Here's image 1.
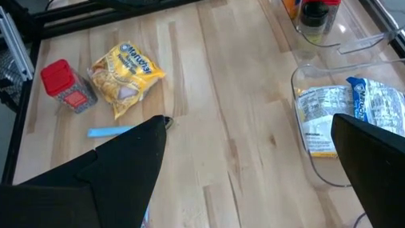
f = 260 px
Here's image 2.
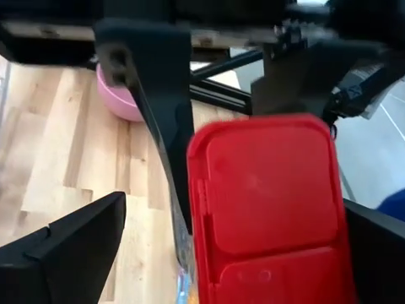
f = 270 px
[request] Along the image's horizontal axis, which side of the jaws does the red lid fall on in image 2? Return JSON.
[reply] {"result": "right"}
